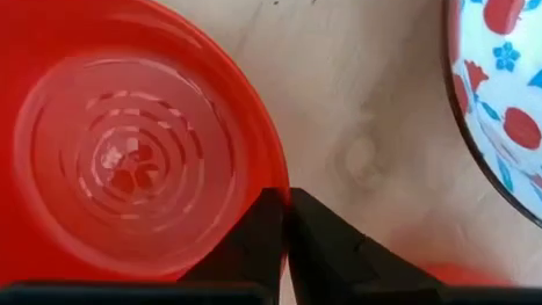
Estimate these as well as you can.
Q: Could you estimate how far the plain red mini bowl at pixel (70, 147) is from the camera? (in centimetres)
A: Approximately 13.0 cm.
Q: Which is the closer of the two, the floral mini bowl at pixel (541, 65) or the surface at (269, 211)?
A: The surface at (269, 211) is closer.
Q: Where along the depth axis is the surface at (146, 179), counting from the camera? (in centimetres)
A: About 13.5 cm from the camera.
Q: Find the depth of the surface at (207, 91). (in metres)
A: The surface at (207, 91) sits about 0.127 m away.
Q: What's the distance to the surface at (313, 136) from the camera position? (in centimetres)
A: Looks like 14.5 cm.
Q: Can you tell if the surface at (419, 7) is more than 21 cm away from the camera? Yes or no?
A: No.
